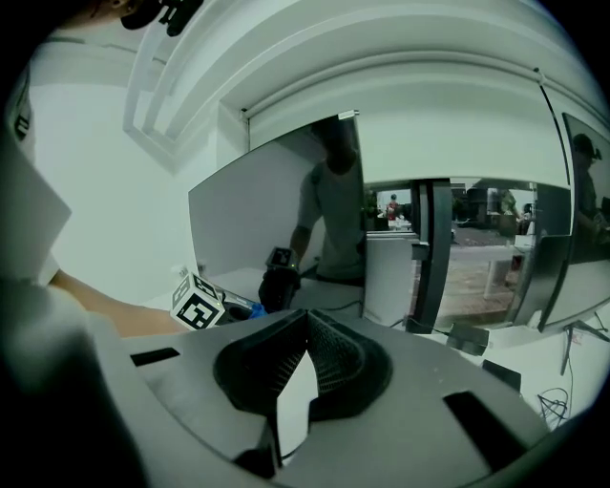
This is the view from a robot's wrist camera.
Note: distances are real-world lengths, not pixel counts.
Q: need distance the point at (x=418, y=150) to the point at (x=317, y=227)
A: Approximately 53.2 cm.
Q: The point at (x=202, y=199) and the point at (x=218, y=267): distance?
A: Approximately 22.9 cm.
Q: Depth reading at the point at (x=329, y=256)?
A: Approximately 22.6 cm.
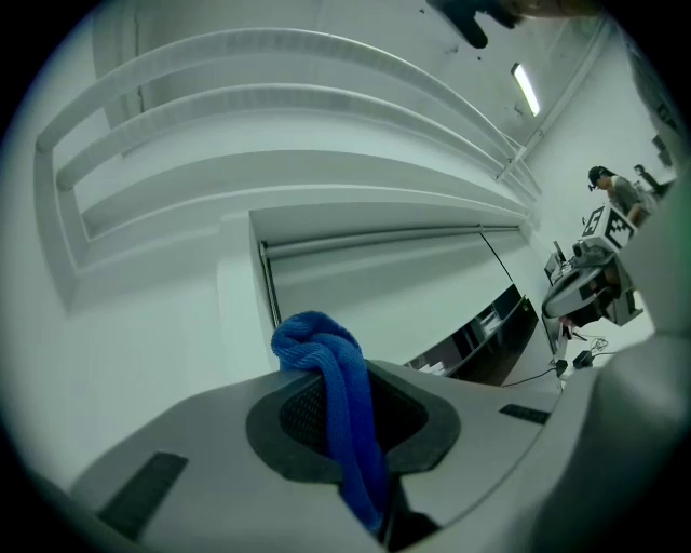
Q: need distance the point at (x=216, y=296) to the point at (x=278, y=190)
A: Approximately 45.1 cm.
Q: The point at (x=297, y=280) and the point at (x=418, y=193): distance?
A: Approximately 78.3 cm.
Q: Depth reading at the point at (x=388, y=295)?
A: Approximately 69.9 cm.
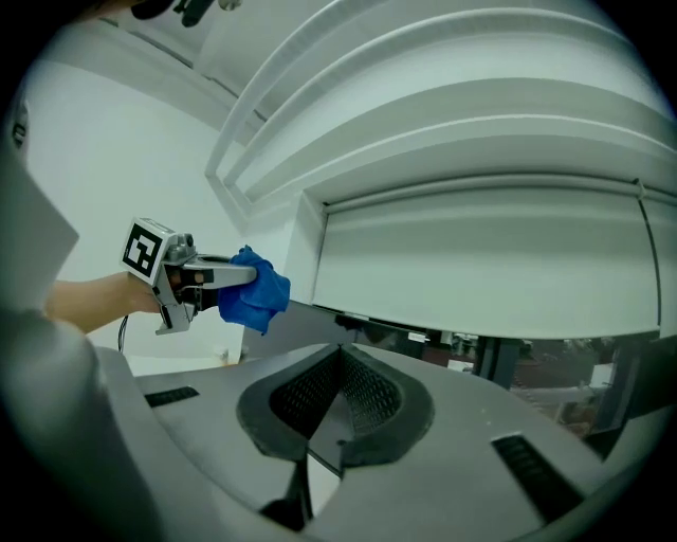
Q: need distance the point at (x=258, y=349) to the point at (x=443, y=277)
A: Approximately 71.3 cm.
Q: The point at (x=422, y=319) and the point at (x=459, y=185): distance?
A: Approximately 56.6 cm.
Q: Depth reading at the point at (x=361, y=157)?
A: Approximately 65.2 cm.
